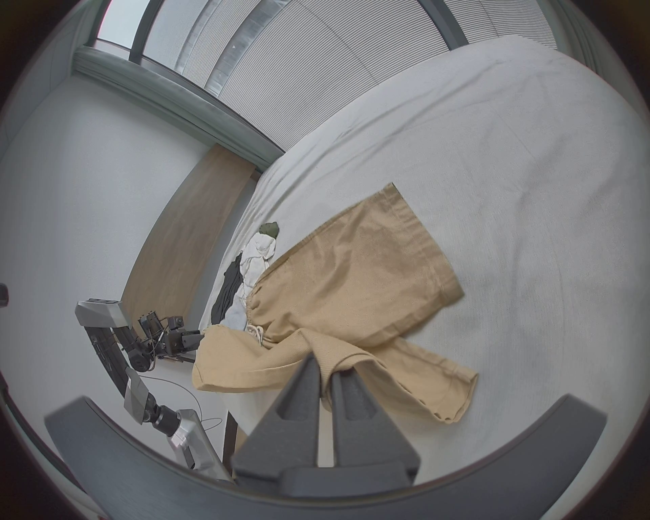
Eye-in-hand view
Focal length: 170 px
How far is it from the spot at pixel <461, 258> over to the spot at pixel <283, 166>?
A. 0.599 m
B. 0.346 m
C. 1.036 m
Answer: C
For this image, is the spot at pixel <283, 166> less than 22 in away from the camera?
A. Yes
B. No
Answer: B
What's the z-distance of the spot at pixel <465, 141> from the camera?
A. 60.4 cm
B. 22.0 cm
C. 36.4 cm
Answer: B
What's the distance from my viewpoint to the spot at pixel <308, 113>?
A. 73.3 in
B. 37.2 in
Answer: B
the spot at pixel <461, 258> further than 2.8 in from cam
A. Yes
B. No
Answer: A
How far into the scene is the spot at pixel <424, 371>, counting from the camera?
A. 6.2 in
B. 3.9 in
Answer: A
